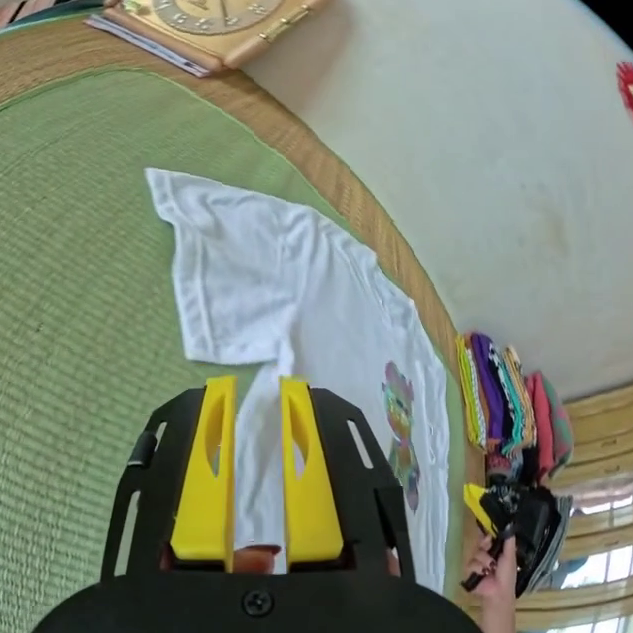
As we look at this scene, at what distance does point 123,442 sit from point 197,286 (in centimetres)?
13.3

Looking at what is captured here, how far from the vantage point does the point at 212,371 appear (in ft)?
0.649

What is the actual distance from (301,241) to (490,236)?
641 millimetres

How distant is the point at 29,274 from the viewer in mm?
120

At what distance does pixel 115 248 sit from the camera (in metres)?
0.175

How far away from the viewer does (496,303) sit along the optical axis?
2.885 feet

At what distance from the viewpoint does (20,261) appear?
11.8cm

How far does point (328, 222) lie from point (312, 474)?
0.404m

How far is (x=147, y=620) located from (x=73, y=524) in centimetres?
12.8

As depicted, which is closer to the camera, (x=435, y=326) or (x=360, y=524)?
(x=360, y=524)

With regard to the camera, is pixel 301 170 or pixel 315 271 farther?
pixel 301 170

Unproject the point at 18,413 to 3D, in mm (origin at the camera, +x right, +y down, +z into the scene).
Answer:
(-159, 41, 89)

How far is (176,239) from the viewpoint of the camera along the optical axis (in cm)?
22.0

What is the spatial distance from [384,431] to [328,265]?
231mm

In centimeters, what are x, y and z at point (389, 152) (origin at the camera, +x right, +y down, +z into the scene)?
(18.2, -39.1, 62.5)

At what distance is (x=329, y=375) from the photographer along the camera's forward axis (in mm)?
302

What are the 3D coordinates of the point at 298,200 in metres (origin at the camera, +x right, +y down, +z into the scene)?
(-0.020, -0.169, 0.402)

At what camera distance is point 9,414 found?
0.084m

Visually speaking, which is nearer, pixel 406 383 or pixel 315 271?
pixel 315 271

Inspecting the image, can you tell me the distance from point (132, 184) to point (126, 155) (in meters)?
0.043

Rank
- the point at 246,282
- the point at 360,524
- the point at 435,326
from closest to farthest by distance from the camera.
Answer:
the point at 360,524
the point at 246,282
the point at 435,326

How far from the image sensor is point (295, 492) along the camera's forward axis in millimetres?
65

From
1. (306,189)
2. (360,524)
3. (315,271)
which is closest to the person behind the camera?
(360,524)
